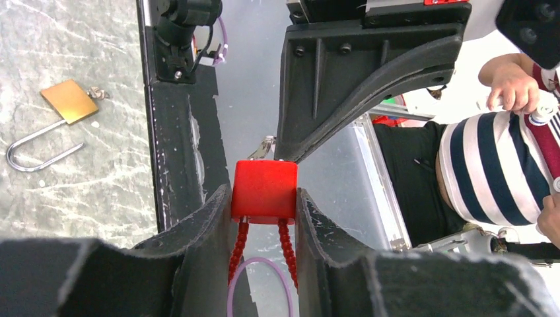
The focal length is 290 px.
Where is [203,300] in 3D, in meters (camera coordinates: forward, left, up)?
(0.068, 0.018, -0.034)

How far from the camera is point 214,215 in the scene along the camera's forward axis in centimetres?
10.1

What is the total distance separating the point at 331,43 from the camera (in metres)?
0.172

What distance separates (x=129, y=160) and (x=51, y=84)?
154 mm

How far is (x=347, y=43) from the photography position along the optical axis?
0.169m

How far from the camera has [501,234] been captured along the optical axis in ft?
2.501

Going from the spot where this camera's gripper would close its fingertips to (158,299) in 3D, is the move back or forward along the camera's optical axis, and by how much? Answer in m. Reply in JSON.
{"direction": "back", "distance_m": 0.100}

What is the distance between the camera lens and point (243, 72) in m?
0.614

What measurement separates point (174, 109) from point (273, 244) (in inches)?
11.69

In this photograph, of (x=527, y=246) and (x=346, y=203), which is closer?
(x=346, y=203)

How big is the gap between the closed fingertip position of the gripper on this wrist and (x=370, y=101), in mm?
89

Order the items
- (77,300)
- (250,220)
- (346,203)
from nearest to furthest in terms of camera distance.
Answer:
(77,300), (250,220), (346,203)

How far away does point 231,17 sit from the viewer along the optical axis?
0.654 m

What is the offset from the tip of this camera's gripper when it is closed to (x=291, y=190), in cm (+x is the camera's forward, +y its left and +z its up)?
(-0.4, -1.2, 0.2)

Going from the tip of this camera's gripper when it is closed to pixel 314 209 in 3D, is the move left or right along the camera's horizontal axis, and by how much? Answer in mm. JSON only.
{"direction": "right", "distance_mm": 20}

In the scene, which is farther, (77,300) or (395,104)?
(395,104)

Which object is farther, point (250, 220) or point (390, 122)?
point (390, 122)

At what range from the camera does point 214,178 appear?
0.490 metres

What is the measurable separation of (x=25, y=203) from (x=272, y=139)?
0.354 metres

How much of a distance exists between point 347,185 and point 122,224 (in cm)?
46.6

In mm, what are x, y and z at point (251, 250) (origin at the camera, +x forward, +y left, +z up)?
(483, 47, -153)

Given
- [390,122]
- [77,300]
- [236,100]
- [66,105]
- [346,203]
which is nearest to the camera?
[77,300]

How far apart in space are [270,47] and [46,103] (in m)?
0.468

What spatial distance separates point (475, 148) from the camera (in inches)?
32.28

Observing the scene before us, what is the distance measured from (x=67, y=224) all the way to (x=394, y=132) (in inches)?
36.73

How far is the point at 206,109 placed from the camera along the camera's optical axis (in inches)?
20.91

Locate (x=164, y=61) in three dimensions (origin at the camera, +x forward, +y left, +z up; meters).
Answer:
(0.509, 0.206, 0.177)
